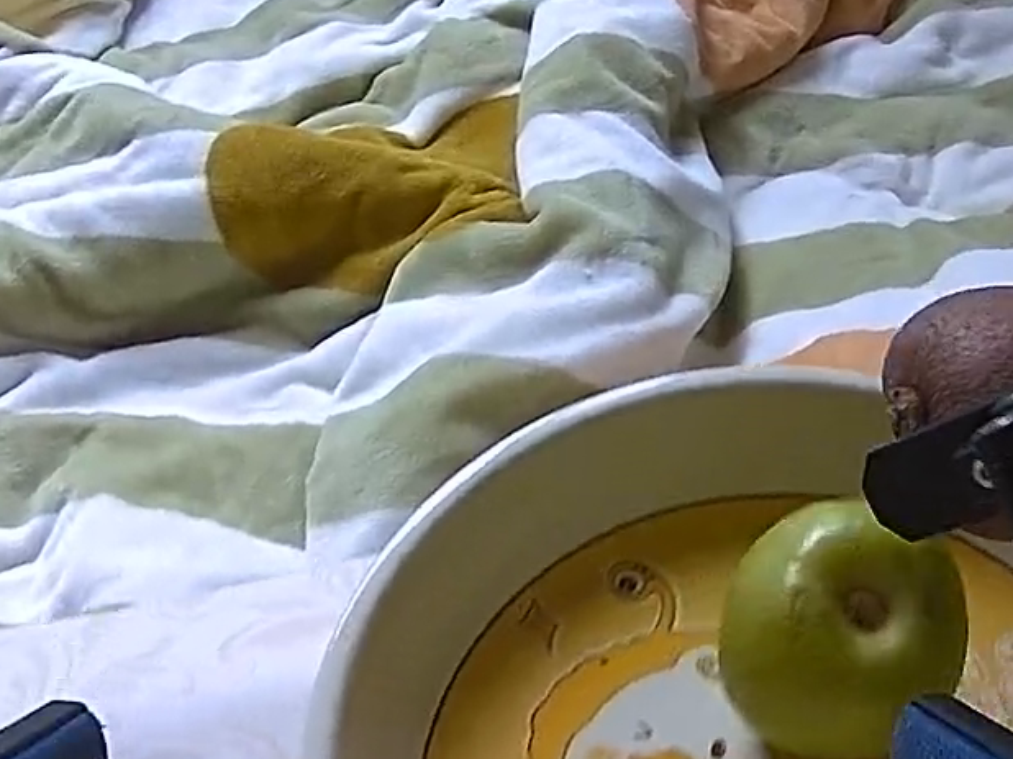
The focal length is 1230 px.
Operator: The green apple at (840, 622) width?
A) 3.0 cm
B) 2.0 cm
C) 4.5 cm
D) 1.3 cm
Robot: C
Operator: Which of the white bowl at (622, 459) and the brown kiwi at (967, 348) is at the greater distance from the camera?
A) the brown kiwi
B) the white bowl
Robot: B
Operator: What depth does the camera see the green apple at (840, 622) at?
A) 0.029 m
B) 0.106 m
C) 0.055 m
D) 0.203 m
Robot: D
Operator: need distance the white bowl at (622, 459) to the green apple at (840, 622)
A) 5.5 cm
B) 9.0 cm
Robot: B
